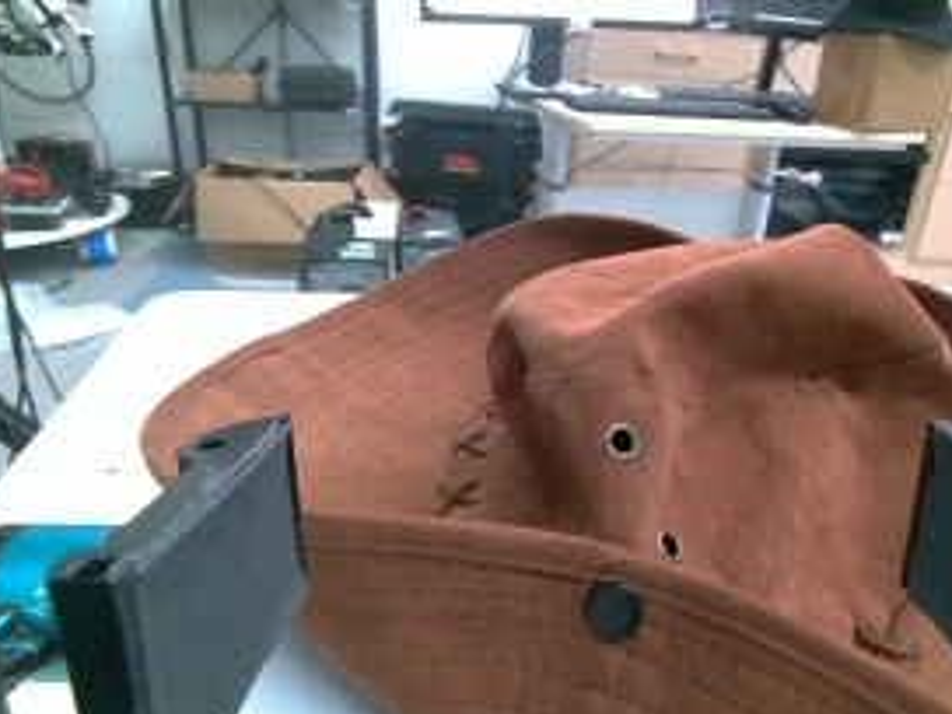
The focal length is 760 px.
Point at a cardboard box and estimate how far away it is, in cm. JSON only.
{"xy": [887, 75], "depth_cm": 153.1}
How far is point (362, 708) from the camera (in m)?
0.21
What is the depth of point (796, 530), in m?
0.19
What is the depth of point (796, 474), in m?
0.20
